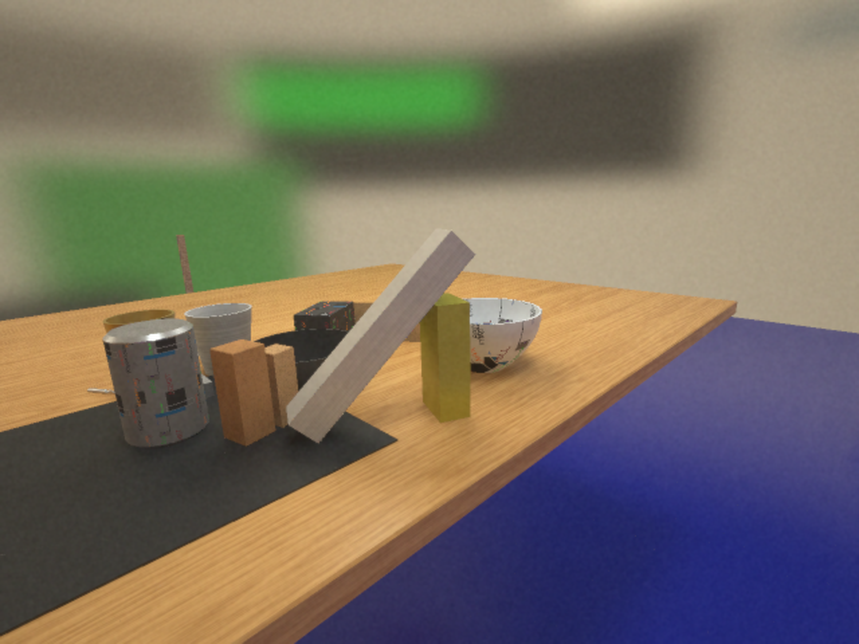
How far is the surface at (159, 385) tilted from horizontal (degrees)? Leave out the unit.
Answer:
90
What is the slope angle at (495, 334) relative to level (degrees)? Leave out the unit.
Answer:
80
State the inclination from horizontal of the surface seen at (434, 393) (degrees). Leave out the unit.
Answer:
90
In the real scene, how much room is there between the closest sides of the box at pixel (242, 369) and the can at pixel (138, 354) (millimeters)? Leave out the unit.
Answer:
28
